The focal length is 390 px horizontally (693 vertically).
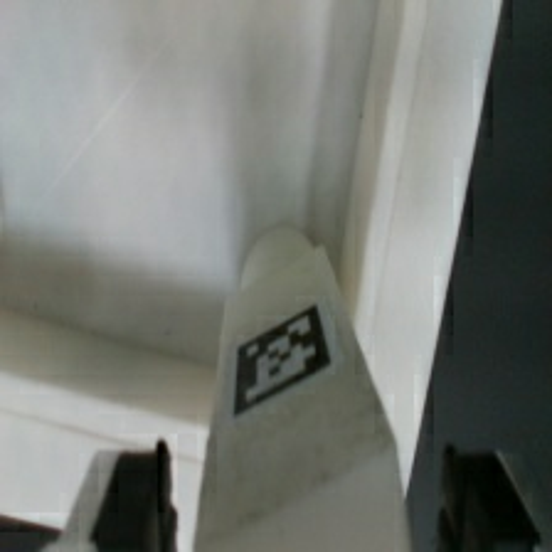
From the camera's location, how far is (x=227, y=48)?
0.14 meters

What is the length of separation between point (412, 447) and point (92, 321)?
0.12 m

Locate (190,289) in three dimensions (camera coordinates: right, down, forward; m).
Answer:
(-0.034, 0.004, 0.148)

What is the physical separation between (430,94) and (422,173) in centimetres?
1.3

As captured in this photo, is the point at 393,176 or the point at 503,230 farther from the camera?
the point at 503,230

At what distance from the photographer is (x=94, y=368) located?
13.4 cm

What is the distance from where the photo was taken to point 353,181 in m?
0.14

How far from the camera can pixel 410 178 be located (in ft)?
0.39

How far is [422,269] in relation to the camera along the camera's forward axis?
12.3cm

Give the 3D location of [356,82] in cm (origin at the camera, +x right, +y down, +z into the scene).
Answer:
(2.7, -3.8, 13.9)

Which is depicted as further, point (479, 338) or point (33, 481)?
point (479, 338)

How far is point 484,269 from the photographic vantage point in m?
0.15

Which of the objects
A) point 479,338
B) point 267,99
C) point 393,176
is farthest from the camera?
point 479,338

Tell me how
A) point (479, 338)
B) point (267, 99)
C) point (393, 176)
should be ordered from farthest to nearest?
point (479, 338), point (267, 99), point (393, 176)

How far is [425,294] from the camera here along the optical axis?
0.407 feet

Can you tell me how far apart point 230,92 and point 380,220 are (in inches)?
2.29

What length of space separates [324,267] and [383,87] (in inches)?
1.47

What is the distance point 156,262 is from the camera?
0.14 meters

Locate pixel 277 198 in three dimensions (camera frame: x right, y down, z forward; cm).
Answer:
(-0.1, -1.5, 14.4)

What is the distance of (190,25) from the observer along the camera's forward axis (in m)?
0.13

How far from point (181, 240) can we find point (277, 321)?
0.196ft

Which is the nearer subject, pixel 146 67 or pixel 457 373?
pixel 146 67

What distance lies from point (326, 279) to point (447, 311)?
0.241ft
